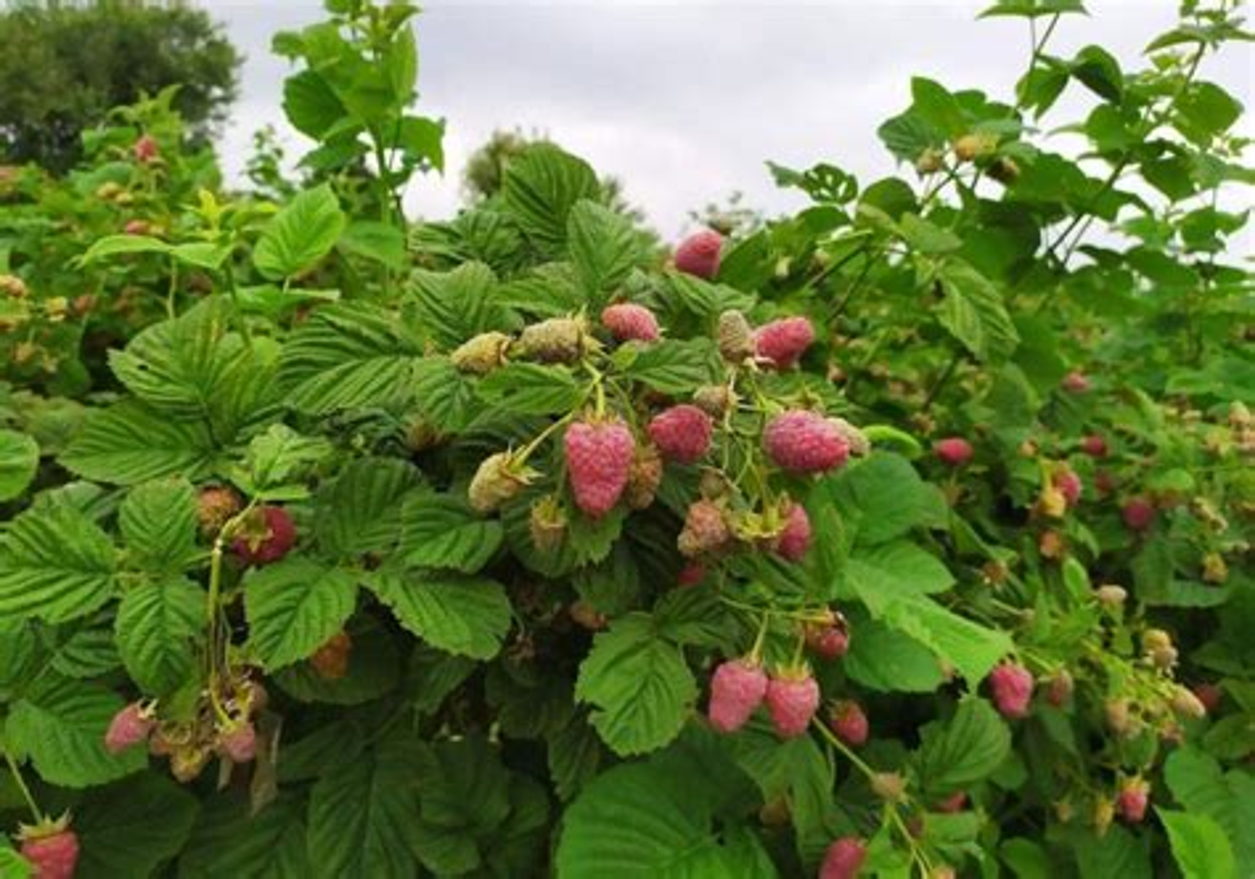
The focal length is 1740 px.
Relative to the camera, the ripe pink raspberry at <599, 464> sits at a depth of 19.7in.
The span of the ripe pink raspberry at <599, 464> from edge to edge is 0.7in.
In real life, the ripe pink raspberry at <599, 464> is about 1.1in long.
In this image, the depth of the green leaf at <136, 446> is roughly 22.7in.
